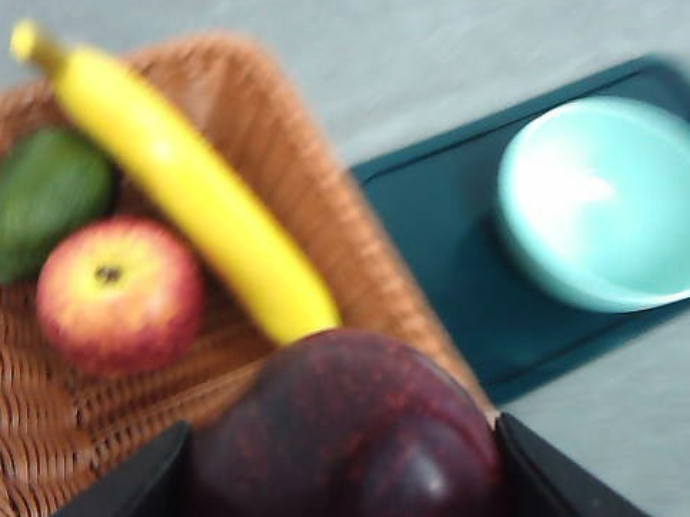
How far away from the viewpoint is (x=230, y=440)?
0.099 metres

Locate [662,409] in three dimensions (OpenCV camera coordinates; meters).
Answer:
(0.170, 0.081, 0.347)

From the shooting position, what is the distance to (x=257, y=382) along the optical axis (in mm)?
106

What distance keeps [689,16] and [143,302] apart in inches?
17.54

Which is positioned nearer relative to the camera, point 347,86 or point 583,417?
point 583,417

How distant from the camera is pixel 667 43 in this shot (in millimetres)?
471

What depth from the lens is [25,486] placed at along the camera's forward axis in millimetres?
255

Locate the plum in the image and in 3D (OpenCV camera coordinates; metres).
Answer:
(347, 482), at (0.000, 0.031, 0.088)

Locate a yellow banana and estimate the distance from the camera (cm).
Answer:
[186, 180], 31.2 cm

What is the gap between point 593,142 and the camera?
1.258 feet

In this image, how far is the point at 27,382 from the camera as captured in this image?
29.2cm

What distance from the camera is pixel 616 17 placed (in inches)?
18.79

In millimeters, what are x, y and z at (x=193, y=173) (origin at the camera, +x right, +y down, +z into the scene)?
(-73, -41, 315)

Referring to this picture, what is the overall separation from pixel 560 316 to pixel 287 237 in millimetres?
159

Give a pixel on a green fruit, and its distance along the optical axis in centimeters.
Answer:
[37, 196], 29.9 centimeters

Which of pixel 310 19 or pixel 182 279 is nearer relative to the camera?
pixel 182 279

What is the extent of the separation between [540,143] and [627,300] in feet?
0.348

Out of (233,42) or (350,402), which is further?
(233,42)

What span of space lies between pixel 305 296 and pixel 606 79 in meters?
0.282

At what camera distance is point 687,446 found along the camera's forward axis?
33.8cm

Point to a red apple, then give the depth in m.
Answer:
(120,293), 0.266 m
